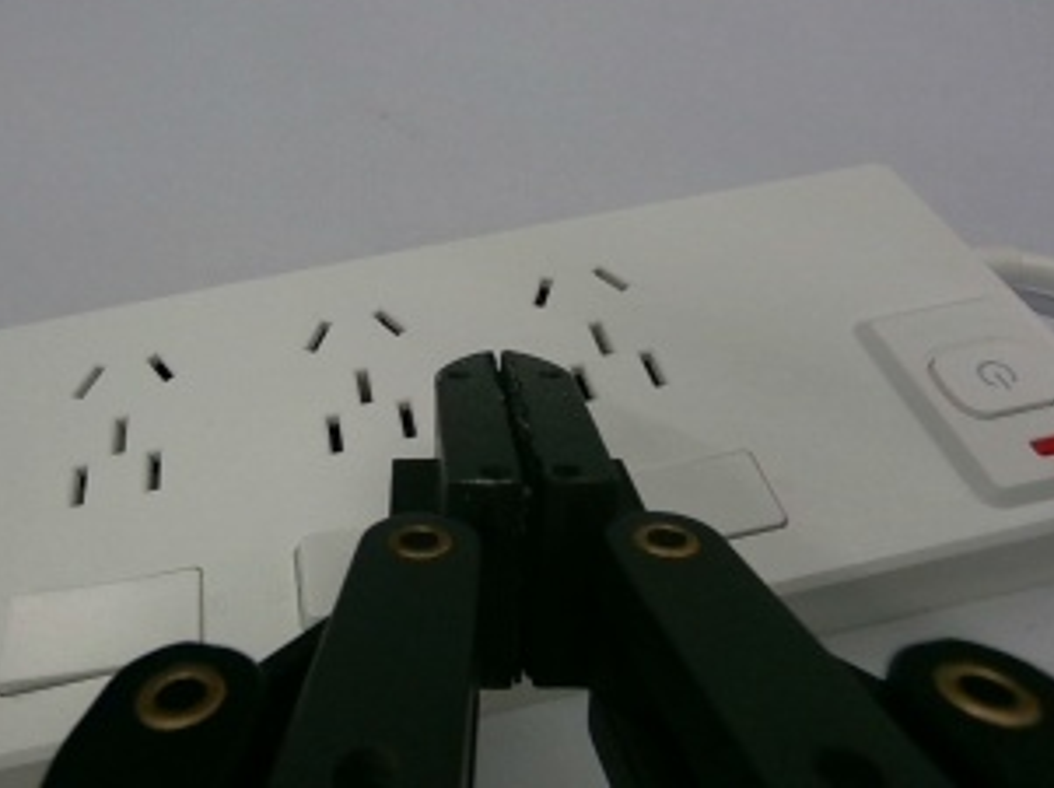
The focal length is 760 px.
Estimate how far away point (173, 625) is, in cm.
11.0
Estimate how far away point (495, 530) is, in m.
0.077
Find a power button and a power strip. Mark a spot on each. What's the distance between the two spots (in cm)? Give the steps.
Power button: pixel (999, 376), depth ≈ 12.3 cm
Power strip: pixel (117, 492), depth ≈ 12.5 cm
Difference in the image plane ≈ 14.5 cm
Depth difference = 12.5 - 12.3 = 0.2 cm
Distance = sqrt(difference in the image plane^2 + depth difference^2) = sqrt(14.5^2 + 0.2^2) = 14.5 cm
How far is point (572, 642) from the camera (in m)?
0.077
